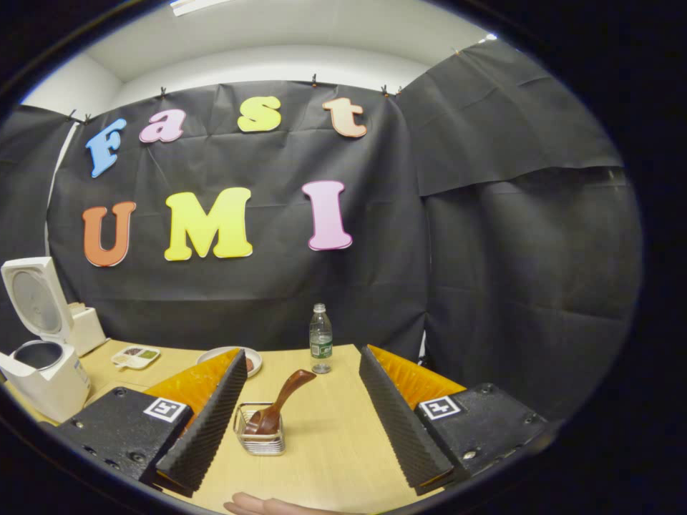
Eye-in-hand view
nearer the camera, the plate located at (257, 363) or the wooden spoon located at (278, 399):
the wooden spoon
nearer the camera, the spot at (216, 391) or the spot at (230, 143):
the spot at (216, 391)
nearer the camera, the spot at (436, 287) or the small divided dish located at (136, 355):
the small divided dish located at (136, 355)
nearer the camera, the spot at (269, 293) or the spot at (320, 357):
the spot at (320, 357)
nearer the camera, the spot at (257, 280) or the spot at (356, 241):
the spot at (257, 280)
